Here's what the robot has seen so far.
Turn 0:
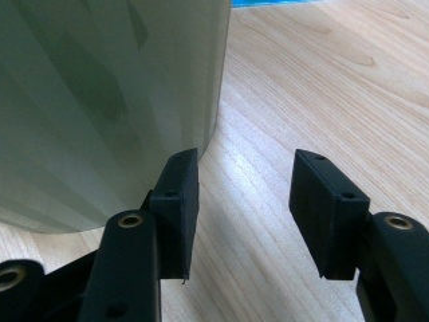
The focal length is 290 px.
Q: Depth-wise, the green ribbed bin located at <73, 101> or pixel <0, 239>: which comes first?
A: the green ribbed bin located at <73, 101>
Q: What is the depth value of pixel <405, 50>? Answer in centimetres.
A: around 20.8 cm
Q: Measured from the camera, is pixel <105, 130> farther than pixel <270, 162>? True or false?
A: false
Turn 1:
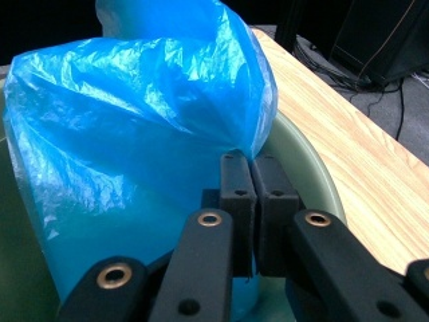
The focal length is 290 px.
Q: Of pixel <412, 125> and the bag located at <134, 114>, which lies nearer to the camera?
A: the bag located at <134, 114>
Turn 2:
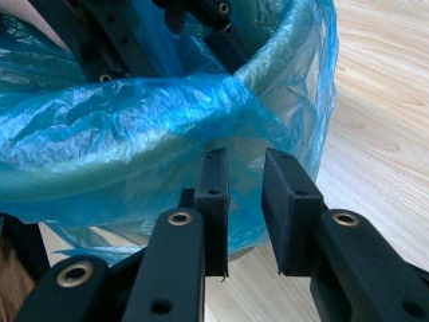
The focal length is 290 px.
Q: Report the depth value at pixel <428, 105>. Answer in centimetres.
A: around 30.2 cm
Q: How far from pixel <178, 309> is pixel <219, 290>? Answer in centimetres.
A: around 22.3 cm
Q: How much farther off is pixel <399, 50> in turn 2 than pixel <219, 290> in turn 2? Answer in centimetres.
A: around 10.7 cm
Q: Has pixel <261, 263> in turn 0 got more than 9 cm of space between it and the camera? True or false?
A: true
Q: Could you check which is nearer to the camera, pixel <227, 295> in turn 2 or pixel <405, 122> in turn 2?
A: pixel <227, 295> in turn 2
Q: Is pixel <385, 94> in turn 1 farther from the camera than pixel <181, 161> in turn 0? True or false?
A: true
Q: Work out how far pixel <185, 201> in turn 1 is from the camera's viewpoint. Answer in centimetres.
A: around 13.1 cm
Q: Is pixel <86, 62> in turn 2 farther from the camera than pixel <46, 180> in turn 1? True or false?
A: true
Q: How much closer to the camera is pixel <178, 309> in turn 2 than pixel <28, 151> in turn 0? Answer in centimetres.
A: 3.6 cm
